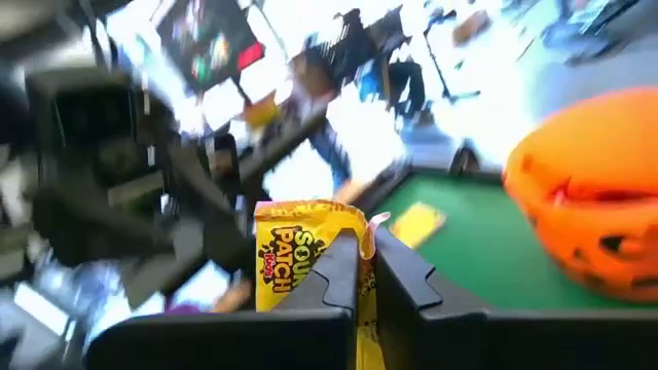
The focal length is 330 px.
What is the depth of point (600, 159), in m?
0.36
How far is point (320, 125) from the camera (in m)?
1.04
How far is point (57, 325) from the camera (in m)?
2.71
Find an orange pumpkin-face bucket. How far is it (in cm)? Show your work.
Location: (581, 173)
Edge pixels: (581, 103), (581, 282)
Size in pixels = 282 - 103 = 179 px
Real size ~ 18.5 cm
Depth = focal length * real size / size in pixels = 330 * 18.5 / 179 = 34.1 cm
